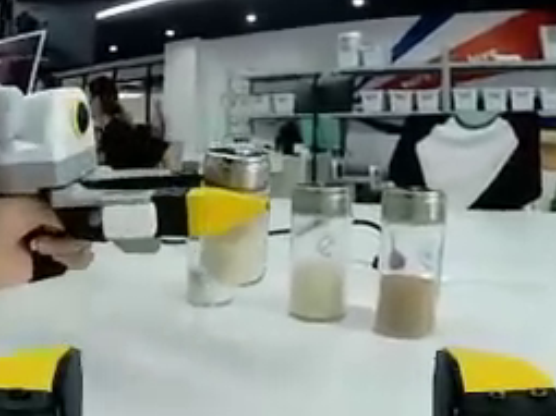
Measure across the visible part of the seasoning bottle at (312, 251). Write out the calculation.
Physical span ≈ 5.0 cm
Endpoints: (290, 251), (347, 253)
Span in the image = √((347 - 290)² + (253 - 251)²) = 57 px
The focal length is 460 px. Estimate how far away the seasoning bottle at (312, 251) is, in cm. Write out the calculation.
Depth = focal length × physical span / span in the image = 460 × 5.0 / 57 = 40.4 cm
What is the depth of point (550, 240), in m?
0.661
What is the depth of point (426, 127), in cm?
131.0
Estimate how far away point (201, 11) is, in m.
5.575
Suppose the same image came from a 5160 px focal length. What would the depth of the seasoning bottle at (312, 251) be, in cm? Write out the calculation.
Depth = focal length × physical span / span in the image = 5160 × 5.0 / 57 = 452.6 cm
